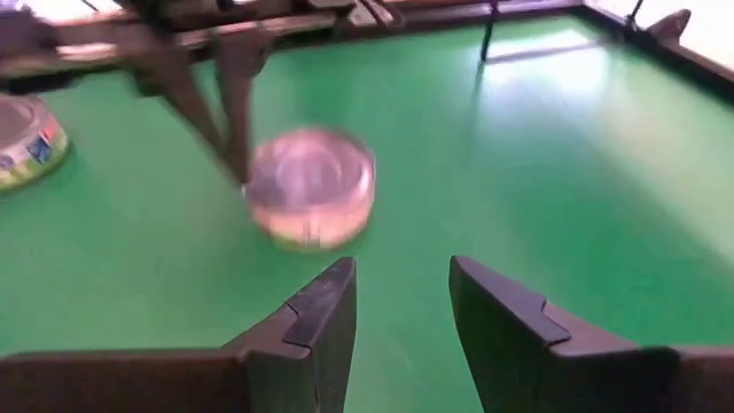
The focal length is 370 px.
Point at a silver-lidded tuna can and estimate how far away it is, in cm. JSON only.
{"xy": [312, 184], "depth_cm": 23.1}
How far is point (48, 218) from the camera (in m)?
0.248
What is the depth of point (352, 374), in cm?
18.3
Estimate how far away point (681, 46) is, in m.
0.413
